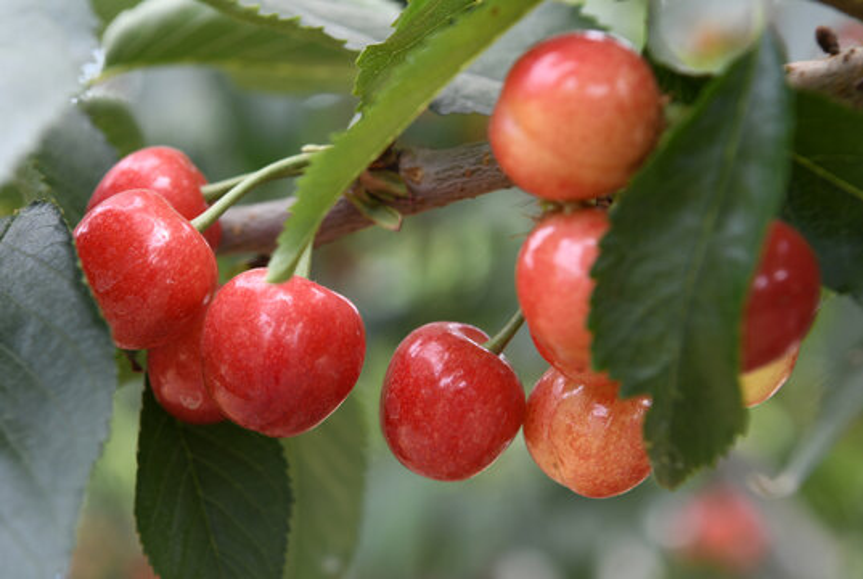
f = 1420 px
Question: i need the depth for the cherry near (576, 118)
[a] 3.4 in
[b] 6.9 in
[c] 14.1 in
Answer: b

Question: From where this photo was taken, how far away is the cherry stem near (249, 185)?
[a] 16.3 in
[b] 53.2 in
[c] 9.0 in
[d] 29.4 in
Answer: c

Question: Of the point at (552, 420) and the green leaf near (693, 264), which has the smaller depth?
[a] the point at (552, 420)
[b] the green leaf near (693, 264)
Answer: b

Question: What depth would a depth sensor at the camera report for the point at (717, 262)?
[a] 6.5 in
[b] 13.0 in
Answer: a

